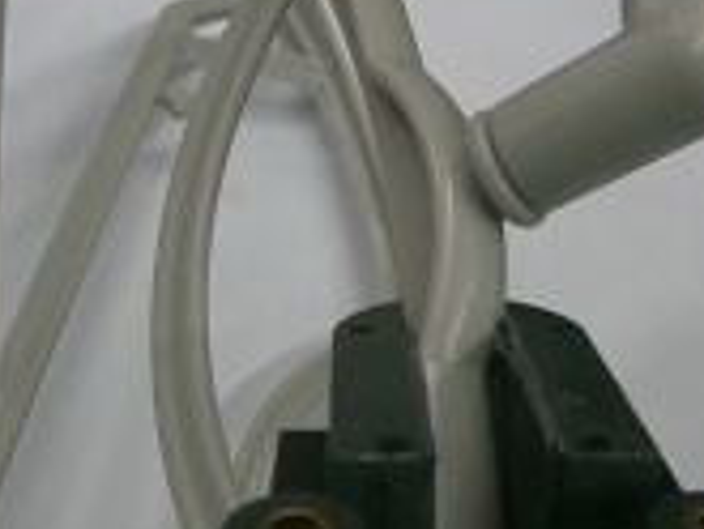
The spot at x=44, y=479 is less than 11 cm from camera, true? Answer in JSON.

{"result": false}

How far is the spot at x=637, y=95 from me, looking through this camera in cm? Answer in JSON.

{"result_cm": 10.0}

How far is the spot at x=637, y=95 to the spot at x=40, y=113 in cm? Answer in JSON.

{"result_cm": 22.2}

